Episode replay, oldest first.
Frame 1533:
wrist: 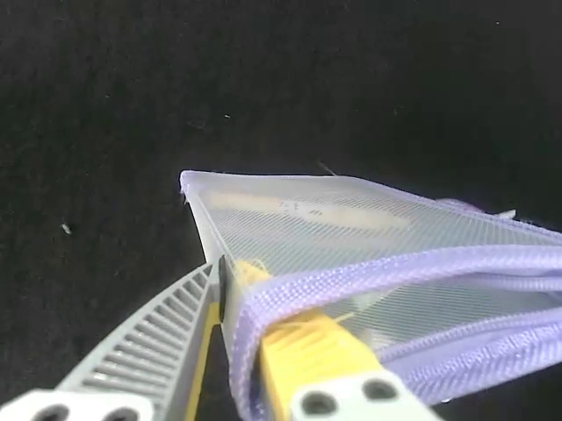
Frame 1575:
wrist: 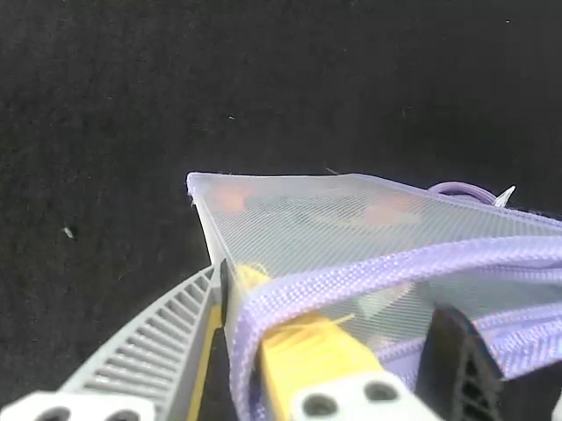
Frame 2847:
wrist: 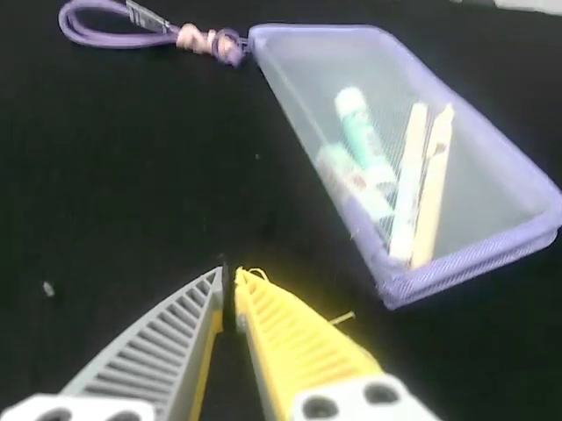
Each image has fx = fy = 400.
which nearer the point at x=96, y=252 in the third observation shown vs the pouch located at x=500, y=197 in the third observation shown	The point at x=96, y=252 in the third observation shown
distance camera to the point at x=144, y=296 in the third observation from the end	29.4 centimeters
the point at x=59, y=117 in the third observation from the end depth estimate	29.2 centimeters
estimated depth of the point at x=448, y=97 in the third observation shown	30.1 centimeters
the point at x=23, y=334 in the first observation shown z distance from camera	28.3 centimeters
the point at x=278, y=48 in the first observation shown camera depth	31.5 centimeters
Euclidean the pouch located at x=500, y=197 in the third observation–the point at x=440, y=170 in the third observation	4.1 centimeters
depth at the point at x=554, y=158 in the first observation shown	34.2 centimeters
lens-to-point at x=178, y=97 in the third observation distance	28.1 centimeters
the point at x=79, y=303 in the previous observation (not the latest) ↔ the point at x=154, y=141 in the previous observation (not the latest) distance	12.6 centimeters
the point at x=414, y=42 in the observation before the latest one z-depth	31.3 centimeters
